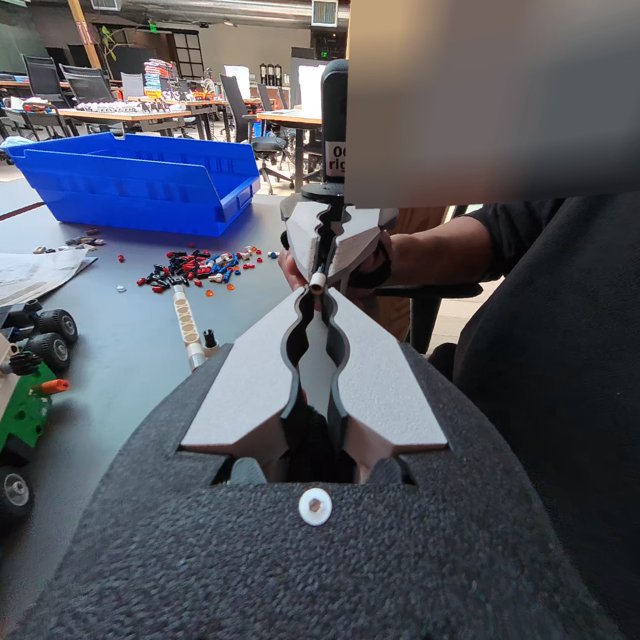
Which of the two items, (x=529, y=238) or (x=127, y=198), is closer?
(x=529, y=238)

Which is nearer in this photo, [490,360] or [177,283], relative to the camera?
[490,360]

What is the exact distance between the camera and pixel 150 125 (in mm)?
2763

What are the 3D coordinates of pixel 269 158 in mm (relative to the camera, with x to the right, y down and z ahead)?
(-613, -1974, 3282)

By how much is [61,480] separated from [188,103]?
4.308 metres

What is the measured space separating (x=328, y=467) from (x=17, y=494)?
0.164 metres

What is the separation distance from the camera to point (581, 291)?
0.654ft

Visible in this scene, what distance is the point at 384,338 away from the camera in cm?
9.9

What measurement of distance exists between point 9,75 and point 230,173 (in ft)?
19.464

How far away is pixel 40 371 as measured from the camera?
179mm

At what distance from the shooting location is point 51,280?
0.305 meters

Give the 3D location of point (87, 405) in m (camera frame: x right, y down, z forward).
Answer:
(-0.169, 0.062, 0.195)

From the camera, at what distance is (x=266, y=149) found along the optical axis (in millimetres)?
2888

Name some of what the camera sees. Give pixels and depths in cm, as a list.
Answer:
- small white bush (317, 286): 13.3 cm
- paper booklet (31, 273): 31.4 cm
- blue bin (138, 183): 37.3 cm

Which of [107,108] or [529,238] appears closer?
[529,238]

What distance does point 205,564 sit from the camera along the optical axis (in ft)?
0.140

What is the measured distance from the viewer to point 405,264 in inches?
12.79

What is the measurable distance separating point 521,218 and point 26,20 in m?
8.925
